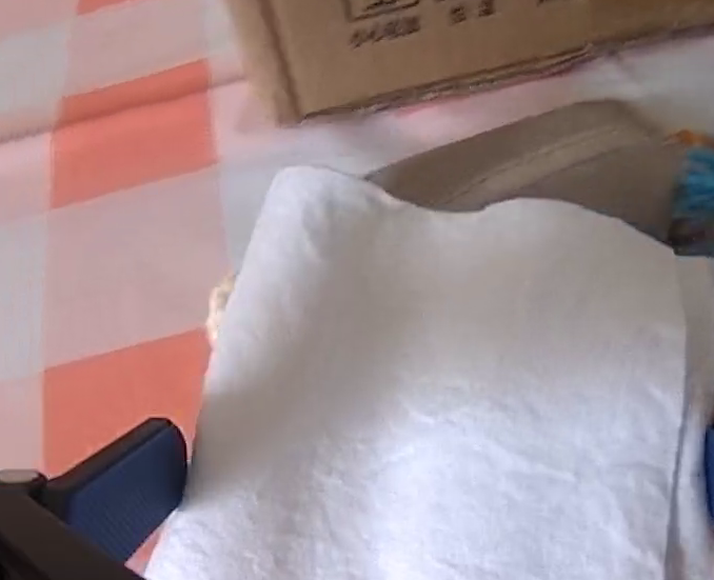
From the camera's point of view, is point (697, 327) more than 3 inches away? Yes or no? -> Yes
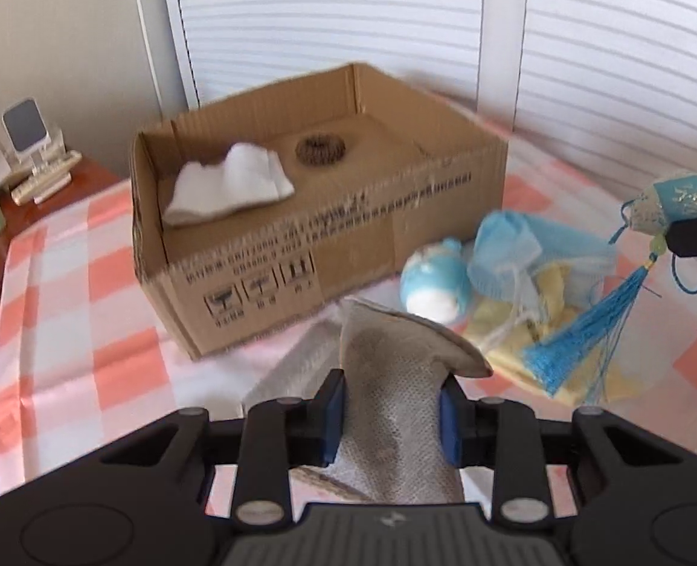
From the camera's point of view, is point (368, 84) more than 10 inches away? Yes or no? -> Yes
